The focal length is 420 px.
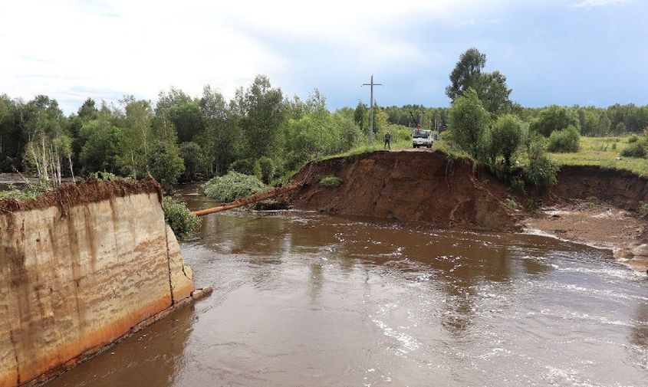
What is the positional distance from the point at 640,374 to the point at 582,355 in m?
1.13

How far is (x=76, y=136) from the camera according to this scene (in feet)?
257

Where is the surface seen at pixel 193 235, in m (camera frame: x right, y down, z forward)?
(-7.24, 2.34, 23.48)

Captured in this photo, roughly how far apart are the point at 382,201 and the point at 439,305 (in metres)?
16.6

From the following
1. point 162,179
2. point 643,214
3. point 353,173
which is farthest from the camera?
point 162,179

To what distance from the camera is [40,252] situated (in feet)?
27.0

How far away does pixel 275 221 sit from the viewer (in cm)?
2823

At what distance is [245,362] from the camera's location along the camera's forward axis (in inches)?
383

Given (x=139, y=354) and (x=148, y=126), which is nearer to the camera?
(x=139, y=354)

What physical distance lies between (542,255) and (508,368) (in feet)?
35.8

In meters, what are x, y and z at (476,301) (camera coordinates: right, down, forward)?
(4.88, 3.46, 13.54)

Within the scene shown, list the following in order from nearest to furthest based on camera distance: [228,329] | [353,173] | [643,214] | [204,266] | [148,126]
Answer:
[228,329] → [204,266] → [643,214] → [353,173] → [148,126]

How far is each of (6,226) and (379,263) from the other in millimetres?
13515

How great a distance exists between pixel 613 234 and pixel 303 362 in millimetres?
19257

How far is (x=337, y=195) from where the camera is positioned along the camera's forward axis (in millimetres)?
32281

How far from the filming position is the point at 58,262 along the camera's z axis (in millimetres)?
8609

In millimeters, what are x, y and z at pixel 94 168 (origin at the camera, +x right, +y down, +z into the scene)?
(-35574, -3926, 65625)

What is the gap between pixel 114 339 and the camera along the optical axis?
32.9 feet

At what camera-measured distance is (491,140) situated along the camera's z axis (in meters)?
27.7

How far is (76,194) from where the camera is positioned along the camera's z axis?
9180 mm

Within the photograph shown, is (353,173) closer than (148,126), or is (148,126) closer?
(353,173)

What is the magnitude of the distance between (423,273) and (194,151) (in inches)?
1864

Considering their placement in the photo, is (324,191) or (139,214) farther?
(324,191)
